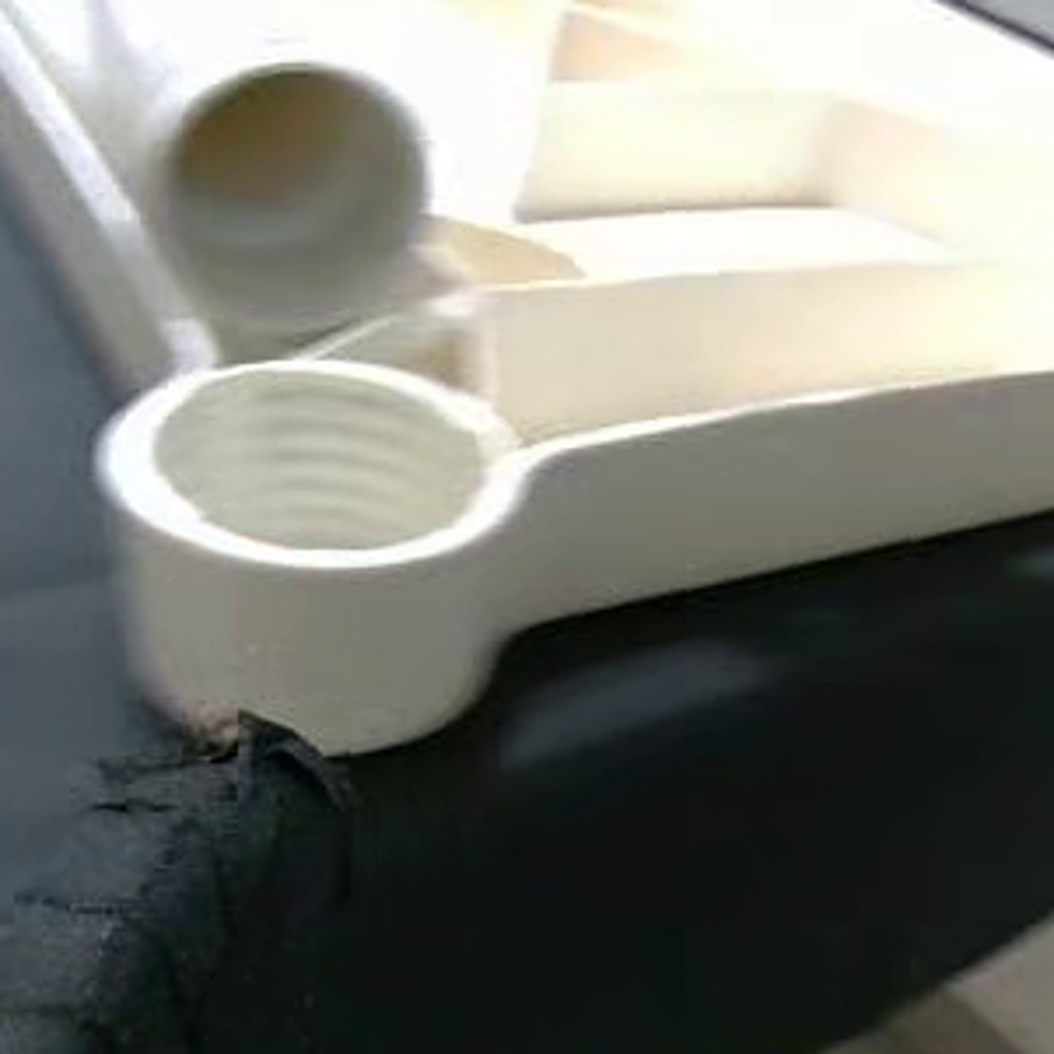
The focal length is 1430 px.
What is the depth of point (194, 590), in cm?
19.8
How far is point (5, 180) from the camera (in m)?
0.360
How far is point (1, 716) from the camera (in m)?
0.213
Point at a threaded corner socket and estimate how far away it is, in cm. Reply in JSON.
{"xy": [309, 474], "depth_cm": 22.8}
